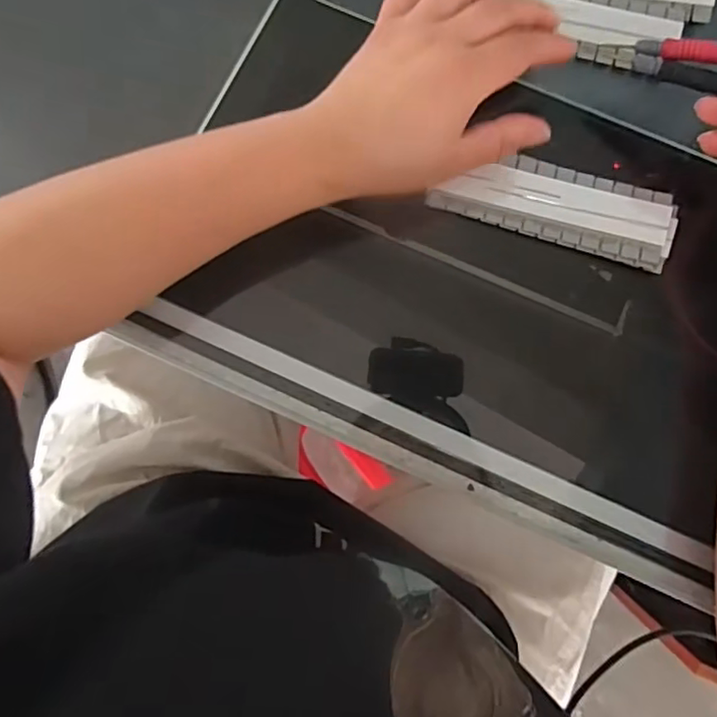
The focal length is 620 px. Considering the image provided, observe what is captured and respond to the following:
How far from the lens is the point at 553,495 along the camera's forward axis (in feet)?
1.065

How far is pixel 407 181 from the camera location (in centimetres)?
28.8

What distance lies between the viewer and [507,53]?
26.6cm

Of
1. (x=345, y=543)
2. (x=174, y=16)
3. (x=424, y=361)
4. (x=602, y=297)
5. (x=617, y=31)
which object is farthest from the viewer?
(x=602, y=297)

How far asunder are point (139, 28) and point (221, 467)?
0.321 metres

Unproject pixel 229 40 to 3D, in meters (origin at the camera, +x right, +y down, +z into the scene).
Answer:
(-0.073, -0.181, 0.332)

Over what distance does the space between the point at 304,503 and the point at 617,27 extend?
0.359 metres

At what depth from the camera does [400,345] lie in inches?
26.81

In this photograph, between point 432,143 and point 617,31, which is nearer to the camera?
point 432,143

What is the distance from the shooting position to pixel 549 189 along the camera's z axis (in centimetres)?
32.1

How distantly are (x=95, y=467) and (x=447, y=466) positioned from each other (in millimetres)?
278

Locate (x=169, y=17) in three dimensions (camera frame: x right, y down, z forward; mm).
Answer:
(-113, -205, 351)

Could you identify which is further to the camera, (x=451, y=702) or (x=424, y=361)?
(x=424, y=361)

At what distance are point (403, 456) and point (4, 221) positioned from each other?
21.7 centimetres

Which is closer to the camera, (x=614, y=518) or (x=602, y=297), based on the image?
(x=614, y=518)

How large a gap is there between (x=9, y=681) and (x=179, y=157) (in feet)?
0.650

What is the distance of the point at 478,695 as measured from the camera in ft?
0.848

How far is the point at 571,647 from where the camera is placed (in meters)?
0.502

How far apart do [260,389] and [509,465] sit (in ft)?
0.451

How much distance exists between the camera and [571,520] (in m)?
0.323

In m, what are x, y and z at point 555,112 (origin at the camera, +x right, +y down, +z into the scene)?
(0.125, -0.157, 0.371)

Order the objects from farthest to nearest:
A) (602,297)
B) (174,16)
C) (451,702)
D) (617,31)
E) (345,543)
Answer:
(602,297), (345,543), (174,16), (617,31), (451,702)

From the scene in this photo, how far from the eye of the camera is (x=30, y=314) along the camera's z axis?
0.272 metres
